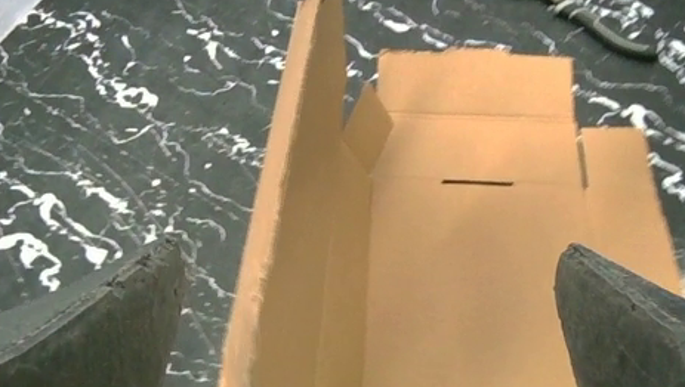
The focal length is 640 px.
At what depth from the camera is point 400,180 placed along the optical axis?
21.79 inches

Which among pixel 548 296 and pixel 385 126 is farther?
pixel 385 126

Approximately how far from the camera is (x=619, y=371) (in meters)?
0.107

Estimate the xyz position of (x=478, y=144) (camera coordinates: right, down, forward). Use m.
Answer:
(0.120, -0.044, 0.557)

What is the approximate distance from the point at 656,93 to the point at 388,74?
9.62 inches

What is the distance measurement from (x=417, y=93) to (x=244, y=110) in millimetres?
163

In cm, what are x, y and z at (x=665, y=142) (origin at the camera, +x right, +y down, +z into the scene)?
(28.1, -4.4, 53.9)

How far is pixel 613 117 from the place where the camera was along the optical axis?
555mm

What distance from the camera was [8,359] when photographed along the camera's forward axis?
0.267ft

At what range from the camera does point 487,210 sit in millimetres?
531

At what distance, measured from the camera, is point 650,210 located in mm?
514

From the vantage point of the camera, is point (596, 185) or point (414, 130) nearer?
point (596, 185)

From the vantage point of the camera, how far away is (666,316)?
0.093m

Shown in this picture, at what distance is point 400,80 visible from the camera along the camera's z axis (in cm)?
59.7

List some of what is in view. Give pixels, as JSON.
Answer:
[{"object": "upright panel", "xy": [301, 200]}]

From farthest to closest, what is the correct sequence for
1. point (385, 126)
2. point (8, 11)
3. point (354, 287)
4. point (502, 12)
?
point (8, 11), point (502, 12), point (385, 126), point (354, 287)

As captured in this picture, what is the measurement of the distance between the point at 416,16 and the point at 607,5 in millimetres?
187

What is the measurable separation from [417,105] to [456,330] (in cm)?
20.8
